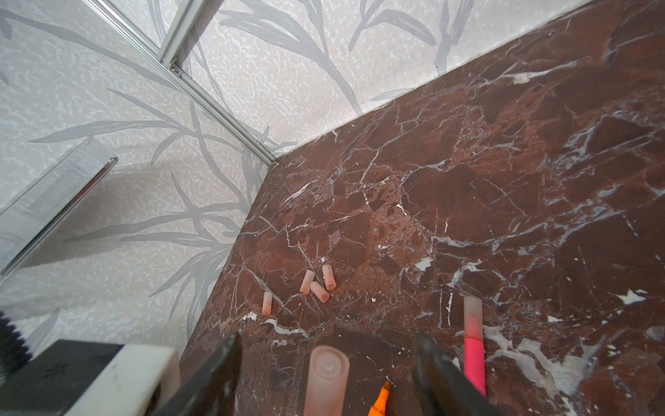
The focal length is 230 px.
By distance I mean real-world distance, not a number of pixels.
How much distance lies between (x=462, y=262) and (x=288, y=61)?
55.5 cm

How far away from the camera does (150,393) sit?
83 millimetres

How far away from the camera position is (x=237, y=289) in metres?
0.54

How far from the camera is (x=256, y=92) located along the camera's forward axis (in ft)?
2.19

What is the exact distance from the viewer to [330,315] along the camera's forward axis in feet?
1.12

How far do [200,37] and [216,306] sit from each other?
621 millimetres

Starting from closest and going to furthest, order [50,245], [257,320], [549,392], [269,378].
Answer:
[549,392] < [269,378] < [257,320] < [50,245]

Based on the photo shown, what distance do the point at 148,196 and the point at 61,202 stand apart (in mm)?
193

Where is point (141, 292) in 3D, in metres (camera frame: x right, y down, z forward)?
(-0.442, 0.187, 0.566)

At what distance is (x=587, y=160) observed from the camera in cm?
23.9

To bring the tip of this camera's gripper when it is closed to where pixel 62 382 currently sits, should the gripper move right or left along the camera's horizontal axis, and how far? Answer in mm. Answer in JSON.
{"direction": "left", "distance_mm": 87}

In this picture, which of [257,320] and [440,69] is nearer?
[257,320]

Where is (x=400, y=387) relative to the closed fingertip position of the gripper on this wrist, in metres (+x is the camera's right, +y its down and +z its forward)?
(0.080, 0.120, 0.146)

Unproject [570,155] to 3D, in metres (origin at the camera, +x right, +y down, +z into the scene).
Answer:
(0.264, -0.054, 0.250)

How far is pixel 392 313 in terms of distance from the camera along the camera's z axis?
0.28 m

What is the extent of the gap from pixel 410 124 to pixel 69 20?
2.602ft

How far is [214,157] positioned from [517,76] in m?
0.75

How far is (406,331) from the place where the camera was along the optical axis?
10.40 inches

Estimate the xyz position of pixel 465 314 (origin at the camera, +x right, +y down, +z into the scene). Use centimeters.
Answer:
(13.9, 9.6, 22.9)

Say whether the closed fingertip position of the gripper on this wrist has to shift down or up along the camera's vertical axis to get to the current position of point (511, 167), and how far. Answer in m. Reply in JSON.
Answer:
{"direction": "up", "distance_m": 0.098}

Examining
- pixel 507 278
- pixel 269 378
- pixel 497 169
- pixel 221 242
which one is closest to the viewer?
pixel 507 278

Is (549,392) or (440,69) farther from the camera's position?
(440,69)

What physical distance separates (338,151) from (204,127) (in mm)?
451

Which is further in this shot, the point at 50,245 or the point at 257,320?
the point at 50,245

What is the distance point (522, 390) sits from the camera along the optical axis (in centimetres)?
18.7

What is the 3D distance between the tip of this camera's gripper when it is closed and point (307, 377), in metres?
0.27

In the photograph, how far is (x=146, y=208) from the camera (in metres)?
0.59
